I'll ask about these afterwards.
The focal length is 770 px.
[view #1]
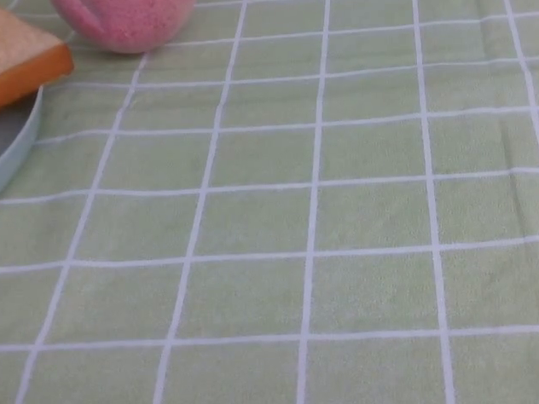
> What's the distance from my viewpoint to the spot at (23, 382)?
11.0 in
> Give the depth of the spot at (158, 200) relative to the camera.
13.2 in
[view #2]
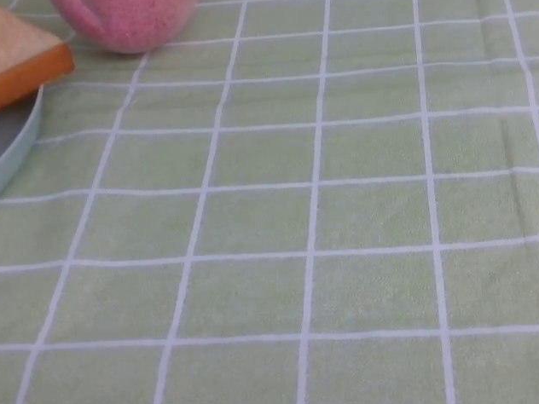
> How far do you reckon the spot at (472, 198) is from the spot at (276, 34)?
6.5 in
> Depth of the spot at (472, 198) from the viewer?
11.9 in
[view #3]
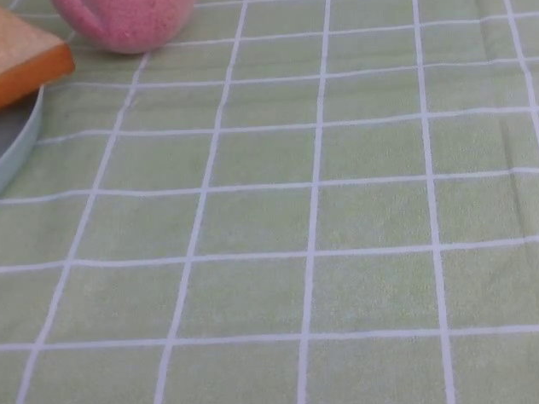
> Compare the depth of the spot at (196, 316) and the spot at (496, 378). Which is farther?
The spot at (196, 316)
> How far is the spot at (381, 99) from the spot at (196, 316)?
5.6 in
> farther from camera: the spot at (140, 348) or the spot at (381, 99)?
The spot at (381, 99)
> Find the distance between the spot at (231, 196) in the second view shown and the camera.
13.0 in
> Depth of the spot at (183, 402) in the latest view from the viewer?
10.3 in
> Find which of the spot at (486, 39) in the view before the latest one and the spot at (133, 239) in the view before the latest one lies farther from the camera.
The spot at (486, 39) in the view before the latest one
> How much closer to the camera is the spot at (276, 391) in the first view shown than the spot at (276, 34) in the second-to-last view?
6.3 in
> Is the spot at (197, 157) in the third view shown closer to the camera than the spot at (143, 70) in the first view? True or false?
True
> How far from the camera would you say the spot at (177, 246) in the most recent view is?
12.3 in
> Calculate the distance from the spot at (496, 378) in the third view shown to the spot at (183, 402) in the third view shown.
4.1 in
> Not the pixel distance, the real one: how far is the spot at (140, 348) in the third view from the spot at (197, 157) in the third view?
4.1 in
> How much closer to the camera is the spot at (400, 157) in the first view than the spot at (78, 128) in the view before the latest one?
2.2 in
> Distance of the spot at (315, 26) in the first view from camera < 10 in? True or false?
False
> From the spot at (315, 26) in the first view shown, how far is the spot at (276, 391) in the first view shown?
8.9 in
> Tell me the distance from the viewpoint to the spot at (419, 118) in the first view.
13.5 in
